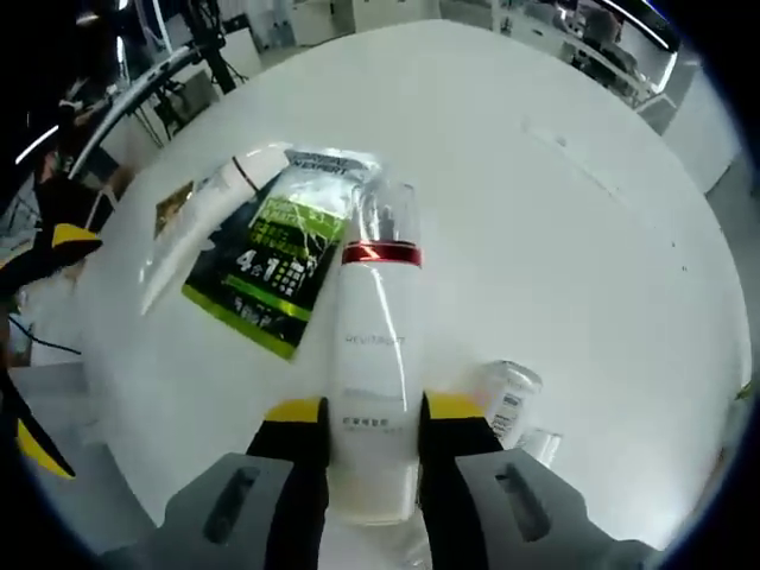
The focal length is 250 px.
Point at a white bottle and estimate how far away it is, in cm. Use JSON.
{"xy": [375, 392], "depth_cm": 9.2}
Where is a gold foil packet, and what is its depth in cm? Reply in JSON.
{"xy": [175, 204], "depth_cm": 19.5}
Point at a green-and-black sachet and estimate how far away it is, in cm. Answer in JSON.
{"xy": [279, 267], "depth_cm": 15.7}
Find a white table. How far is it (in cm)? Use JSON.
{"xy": [570, 214], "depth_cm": 15.4}
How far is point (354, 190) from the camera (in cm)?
17.0
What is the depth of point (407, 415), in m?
0.09
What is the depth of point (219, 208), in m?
0.16
